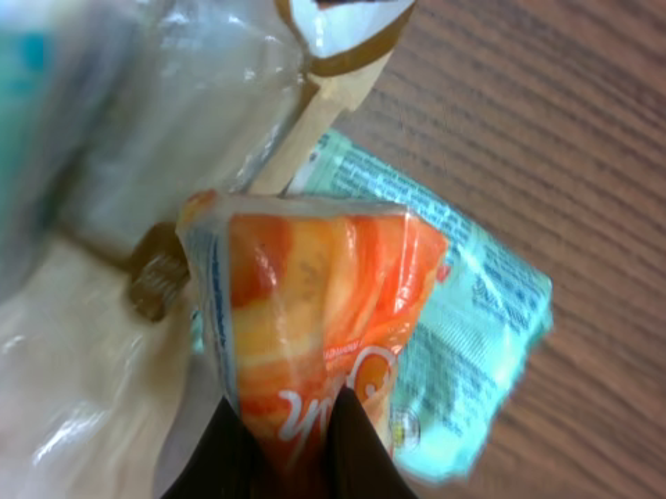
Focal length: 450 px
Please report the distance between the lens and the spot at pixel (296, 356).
~7.4 cm

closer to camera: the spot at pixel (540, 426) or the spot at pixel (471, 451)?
the spot at pixel (471, 451)

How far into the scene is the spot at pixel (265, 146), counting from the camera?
~12.7 cm

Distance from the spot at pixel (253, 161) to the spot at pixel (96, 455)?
~9.9 cm

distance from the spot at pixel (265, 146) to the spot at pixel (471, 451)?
~10.0 cm

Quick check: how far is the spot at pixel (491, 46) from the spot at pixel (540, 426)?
~13.8 cm

